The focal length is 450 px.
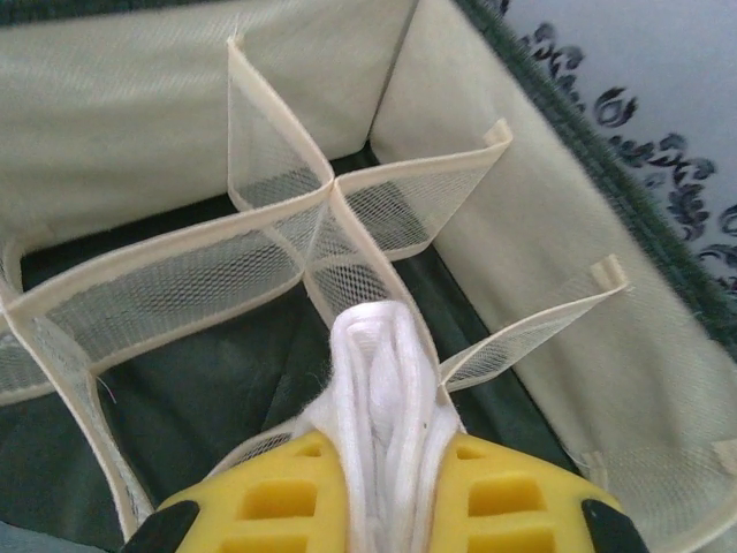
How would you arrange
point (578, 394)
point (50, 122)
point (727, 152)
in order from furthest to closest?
point (578, 394) → point (727, 152) → point (50, 122)

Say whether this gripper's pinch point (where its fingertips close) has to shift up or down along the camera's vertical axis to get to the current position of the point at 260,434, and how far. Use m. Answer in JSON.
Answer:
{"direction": "down", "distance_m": 0.022}

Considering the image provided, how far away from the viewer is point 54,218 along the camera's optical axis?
0.162m

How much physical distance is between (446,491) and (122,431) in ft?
0.456

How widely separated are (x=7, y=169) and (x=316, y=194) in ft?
0.298

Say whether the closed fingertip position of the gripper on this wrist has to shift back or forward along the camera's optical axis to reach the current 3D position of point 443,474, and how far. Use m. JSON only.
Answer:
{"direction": "back", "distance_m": 0.022}

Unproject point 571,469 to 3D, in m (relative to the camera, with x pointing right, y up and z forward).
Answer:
(0.089, -0.082, 0.196)

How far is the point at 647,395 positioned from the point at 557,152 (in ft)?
0.278

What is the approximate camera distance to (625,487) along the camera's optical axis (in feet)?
0.545

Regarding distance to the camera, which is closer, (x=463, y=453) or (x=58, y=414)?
(x=463, y=453)

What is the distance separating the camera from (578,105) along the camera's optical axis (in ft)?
0.553

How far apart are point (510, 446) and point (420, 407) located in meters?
0.128

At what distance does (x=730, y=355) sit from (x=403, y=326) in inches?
3.77

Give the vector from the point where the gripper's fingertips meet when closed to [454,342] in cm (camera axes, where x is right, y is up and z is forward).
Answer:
(3.9, 0.7, 11.5)

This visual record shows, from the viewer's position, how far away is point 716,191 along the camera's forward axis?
0.156m

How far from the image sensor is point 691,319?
0.420 feet

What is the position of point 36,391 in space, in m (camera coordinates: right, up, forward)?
(-0.117, -0.039, 0.158)

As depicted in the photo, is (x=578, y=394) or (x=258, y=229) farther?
(x=578, y=394)

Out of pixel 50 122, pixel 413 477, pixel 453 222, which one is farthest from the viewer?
pixel 453 222

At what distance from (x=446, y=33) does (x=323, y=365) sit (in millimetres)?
135

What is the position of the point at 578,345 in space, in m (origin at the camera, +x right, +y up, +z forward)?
(0.077, -0.023, 0.165)

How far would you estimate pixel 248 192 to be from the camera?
0.185 meters

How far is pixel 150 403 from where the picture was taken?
6.59 inches

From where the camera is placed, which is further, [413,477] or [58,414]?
[58,414]

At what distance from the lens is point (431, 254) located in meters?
0.218

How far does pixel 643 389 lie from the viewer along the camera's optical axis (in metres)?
0.148

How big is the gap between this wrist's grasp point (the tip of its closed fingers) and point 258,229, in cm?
7.1
